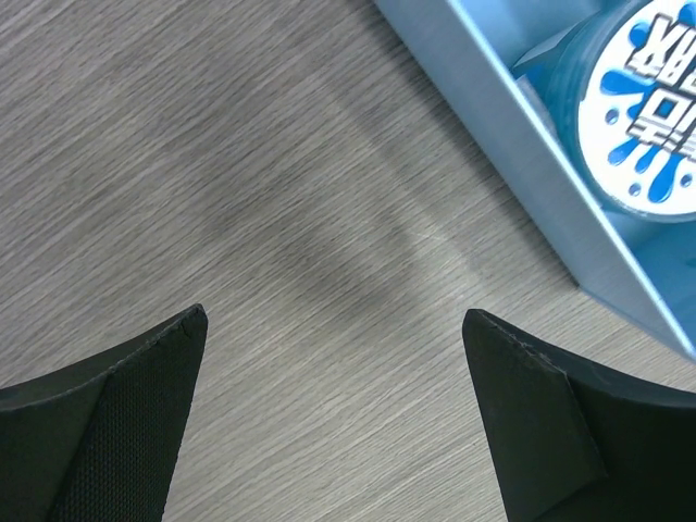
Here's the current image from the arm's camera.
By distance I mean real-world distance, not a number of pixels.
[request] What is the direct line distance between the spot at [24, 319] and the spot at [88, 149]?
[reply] Approx. 8.4 cm.
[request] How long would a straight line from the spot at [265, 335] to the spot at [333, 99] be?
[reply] Approx. 10.9 cm.
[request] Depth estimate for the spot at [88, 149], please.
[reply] Approx. 17.7 cm.
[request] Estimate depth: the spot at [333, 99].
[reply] Approx. 17.7 cm.
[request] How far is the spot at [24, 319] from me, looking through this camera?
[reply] Approx. 19.1 cm.
